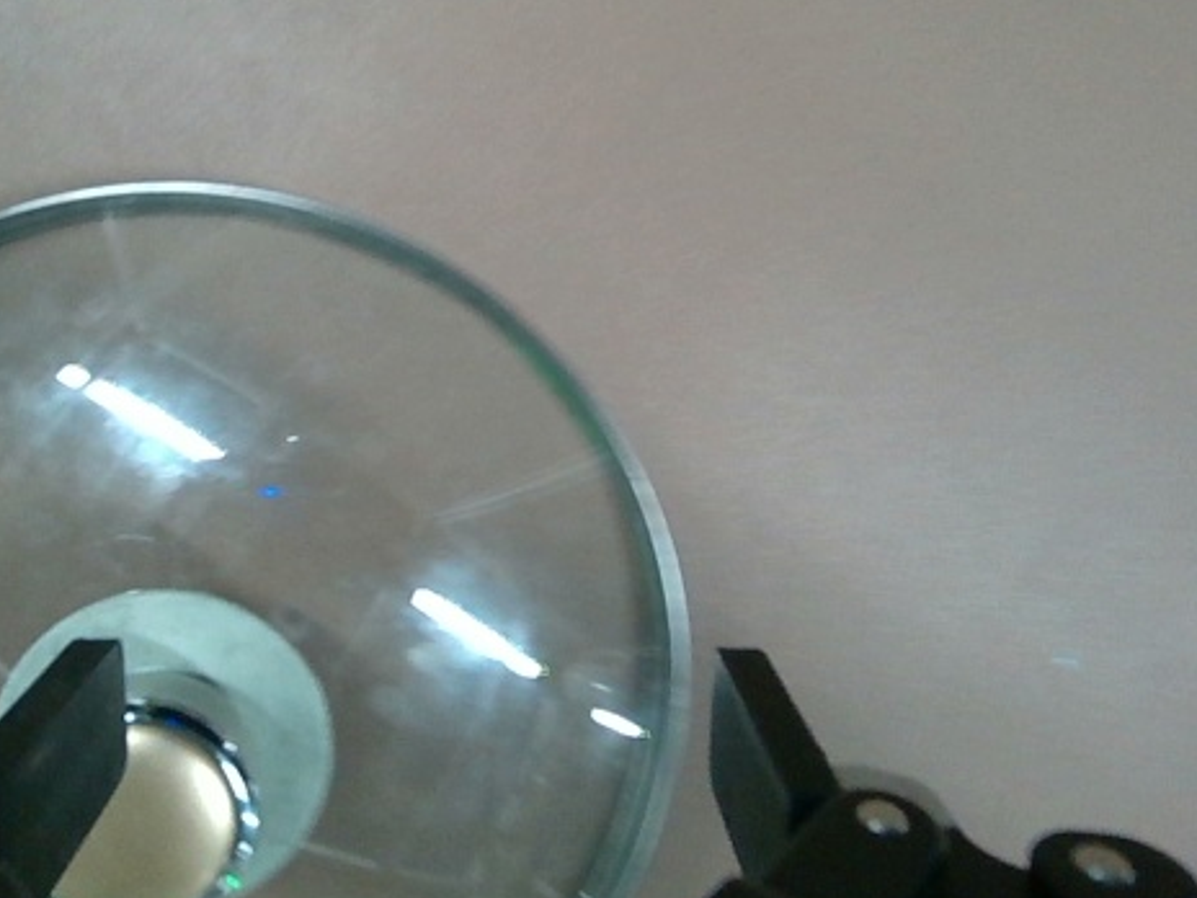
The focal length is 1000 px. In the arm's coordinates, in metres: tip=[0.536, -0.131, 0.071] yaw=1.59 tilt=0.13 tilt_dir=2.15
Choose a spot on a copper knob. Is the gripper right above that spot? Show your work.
Copper knob: pixel (153, 811)
Going straight down, the gripper lands at: (404, 570)
Offset right in the picture ≈ -0.049 m
Offset up in the picture ≈ -0.028 m
Picture right, in the arm's axes = (cos(yaw), sin(yaw)) = (cos(1.59), sin(1.59)) = (-0.019, 1.000)
Picture up, in the arm's axes = (-sin(yaw), cos(yaw)) = (-1.000, -0.019)
Move = offset right × picture right + offset up × picture up = -0.049 × (-0.019, 1.000) + (-0.028) × (-1.000, -0.019) = (0.029, -0.048) m
New position = tip + move = (0.536, -0.131) + (0.029, -0.048) = (0.565, -0.179) m
Distance to move = √(0.029² + (-0.048)²) = 0.056 m
Lined up (within 0.02 m)? 0.056 ≥ 0.02, so no
